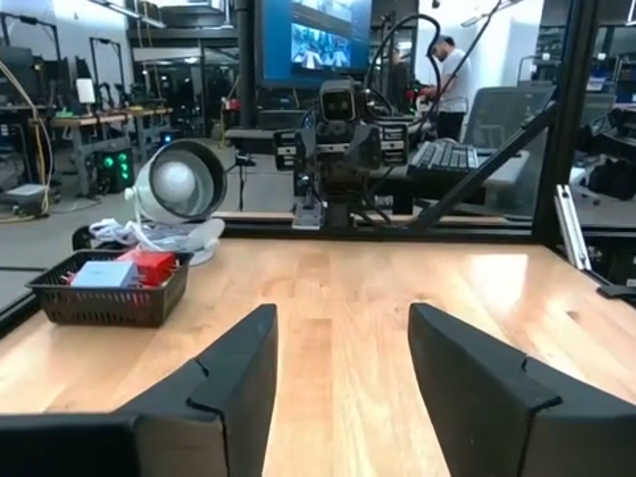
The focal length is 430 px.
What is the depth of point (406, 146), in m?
0.566
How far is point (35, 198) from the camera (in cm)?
412.2
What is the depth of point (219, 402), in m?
0.061
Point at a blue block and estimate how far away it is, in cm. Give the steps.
Position in the image: (102, 273)
Edge pixels: (77, 274), (137, 274)
Size in pixels = 137 - 77 = 60 px
Real size ≈ 6.3 cm
Depth = focal length * real size / size in pixels = 430 * 6.3 / 60 = 45.1 cm
